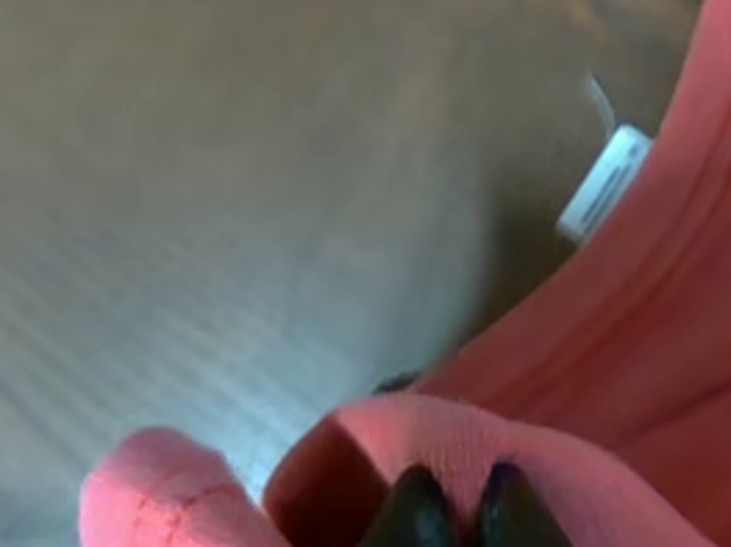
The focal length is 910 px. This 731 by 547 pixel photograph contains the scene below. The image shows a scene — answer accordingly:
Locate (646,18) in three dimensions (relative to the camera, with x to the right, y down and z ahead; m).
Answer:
(0.077, -0.070, 0.235)

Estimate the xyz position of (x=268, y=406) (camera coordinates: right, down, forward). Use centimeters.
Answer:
(-2.5, 3.6, 25.4)

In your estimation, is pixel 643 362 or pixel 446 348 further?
pixel 446 348

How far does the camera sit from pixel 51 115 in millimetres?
267

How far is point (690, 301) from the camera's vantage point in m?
0.223

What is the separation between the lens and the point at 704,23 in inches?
9.06

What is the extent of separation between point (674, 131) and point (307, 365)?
11.7 cm

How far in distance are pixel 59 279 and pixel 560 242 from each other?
140 millimetres

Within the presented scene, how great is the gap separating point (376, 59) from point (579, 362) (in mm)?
99

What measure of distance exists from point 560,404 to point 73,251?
0.142 meters

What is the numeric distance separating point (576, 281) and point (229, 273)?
0.313 feet

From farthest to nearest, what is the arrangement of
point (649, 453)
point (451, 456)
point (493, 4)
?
1. point (493, 4)
2. point (649, 453)
3. point (451, 456)

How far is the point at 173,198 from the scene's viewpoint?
26.0 centimetres

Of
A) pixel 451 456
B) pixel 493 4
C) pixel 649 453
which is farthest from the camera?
pixel 493 4

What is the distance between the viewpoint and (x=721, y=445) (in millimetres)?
219

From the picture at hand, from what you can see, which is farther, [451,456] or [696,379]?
[696,379]

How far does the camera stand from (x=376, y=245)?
0.817 ft

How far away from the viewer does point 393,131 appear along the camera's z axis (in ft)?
0.814

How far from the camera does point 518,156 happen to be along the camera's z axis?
242 mm

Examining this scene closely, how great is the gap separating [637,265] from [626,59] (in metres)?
0.057

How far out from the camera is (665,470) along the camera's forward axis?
0.720ft

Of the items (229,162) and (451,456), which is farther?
(229,162)

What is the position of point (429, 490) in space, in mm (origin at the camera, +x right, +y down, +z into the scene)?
(6, 20, 87)
